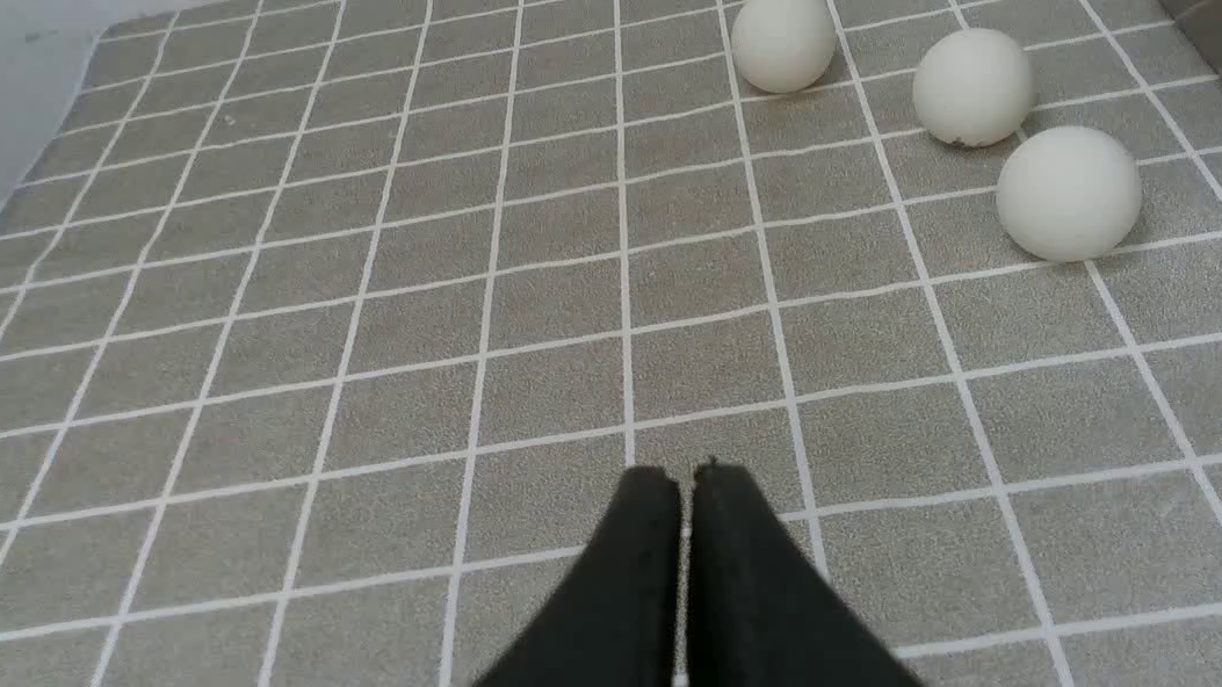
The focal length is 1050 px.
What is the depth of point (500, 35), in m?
0.491
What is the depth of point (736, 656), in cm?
7.8
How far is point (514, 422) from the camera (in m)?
0.317
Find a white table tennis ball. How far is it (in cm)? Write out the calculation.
Pixel: (974, 76)
Edge pixels: (913, 87), (1032, 87)
Apparent size = 1032 - 913 = 119 px
True size ≈ 3.9 cm
Distance from the camera = focal length * true size / apparent size = 1050 * 3.9 / 119 = 34.4 cm
